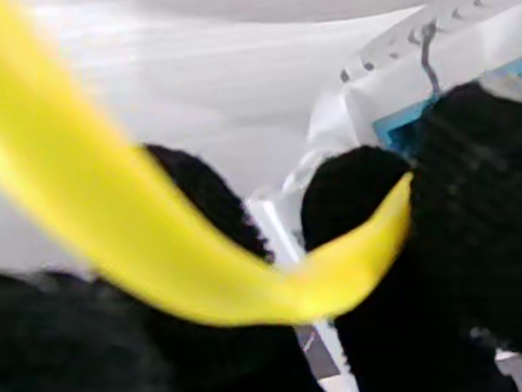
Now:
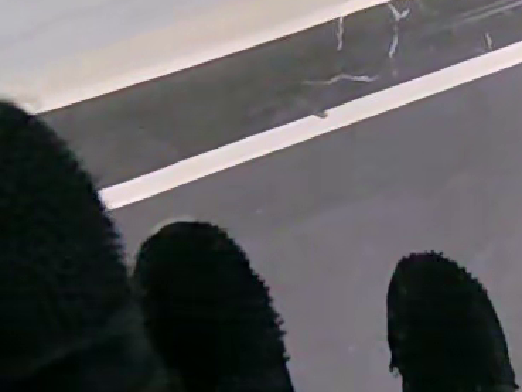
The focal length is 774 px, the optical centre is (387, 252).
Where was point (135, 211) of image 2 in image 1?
out of view
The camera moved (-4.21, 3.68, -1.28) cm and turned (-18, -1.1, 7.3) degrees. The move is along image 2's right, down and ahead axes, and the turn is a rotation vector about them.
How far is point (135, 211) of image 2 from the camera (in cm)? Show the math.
Same point in image 1: out of view, so can't triangulate
Depth ≈ 41.9 cm
